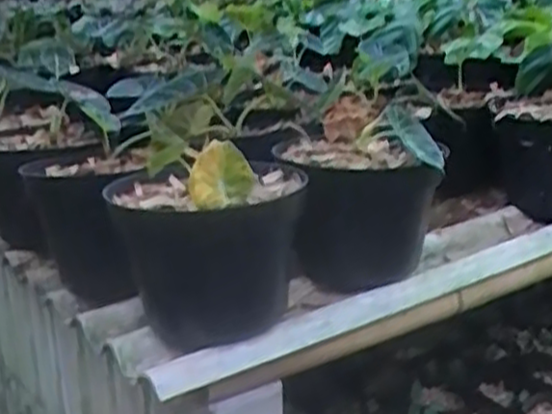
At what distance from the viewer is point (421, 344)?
1.23 metres

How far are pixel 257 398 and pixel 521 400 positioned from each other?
59.4 cm

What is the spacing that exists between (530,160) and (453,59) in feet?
0.65

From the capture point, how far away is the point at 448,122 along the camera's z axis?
0.91m

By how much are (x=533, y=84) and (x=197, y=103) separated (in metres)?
0.42

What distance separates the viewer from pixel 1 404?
115.0cm

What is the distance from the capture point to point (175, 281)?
0.67 metres

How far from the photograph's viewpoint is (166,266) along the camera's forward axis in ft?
2.14

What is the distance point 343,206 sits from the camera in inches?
26.85

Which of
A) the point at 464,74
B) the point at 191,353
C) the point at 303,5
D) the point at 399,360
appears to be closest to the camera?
the point at 191,353

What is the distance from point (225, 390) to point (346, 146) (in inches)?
11.10

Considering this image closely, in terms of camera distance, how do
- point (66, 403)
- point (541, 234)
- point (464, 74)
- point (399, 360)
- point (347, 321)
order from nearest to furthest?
1. point (347, 321)
2. point (541, 234)
3. point (66, 403)
4. point (464, 74)
5. point (399, 360)

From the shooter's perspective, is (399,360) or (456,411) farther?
(399,360)

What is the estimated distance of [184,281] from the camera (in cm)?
66.4

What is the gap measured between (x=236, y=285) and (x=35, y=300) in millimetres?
301

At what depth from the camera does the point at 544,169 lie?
840 mm

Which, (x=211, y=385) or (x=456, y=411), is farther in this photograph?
(x=456, y=411)

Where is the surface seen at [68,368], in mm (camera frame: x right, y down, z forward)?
(-231, 180, 853)

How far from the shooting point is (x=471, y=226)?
850 mm

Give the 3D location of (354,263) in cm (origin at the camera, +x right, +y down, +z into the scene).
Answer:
(7.7, 5.6, 74.0)

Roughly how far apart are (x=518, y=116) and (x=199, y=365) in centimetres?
46.0

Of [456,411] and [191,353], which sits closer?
[191,353]

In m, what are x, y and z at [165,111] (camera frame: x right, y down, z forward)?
(-0.122, -0.105, 0.835)
